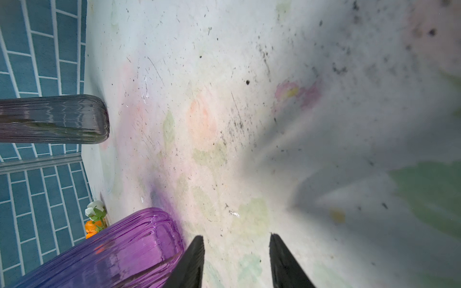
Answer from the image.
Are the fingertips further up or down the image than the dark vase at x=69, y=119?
down
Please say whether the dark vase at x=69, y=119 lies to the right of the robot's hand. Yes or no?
no
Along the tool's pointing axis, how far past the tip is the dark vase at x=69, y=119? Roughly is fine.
0.26 m
